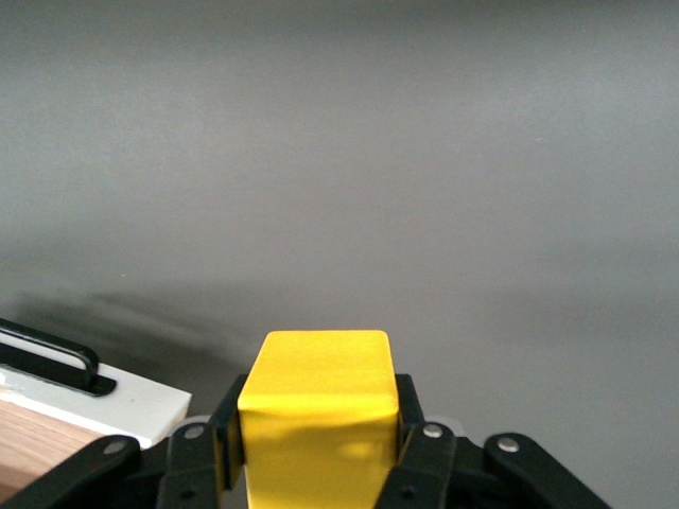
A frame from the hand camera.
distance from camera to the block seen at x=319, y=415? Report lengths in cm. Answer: 11.9
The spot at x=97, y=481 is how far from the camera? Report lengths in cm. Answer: 9.6
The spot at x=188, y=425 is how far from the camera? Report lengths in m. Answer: 0.118
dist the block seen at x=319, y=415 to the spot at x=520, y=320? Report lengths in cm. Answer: 43.8
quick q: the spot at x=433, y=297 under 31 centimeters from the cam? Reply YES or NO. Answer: NO.
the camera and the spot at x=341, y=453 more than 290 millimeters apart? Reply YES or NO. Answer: NO.
